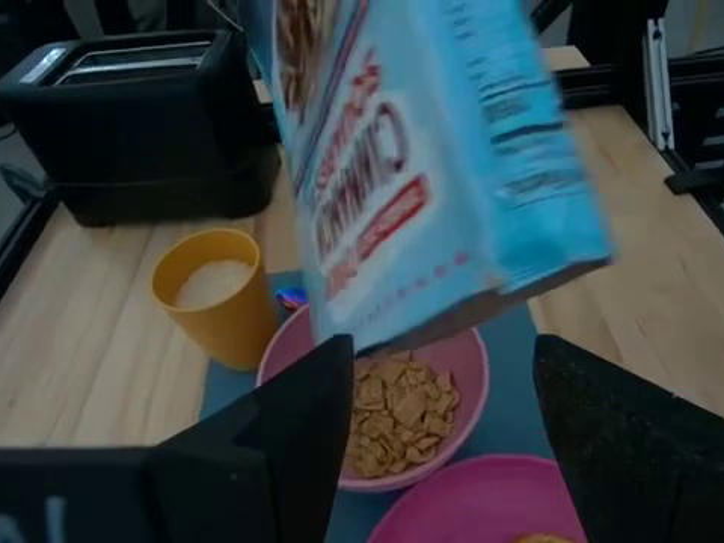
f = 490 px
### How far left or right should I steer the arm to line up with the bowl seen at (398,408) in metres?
Left by 0.018 meters.

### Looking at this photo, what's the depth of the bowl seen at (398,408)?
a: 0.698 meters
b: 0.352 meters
b

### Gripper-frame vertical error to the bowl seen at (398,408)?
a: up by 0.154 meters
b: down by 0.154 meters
b

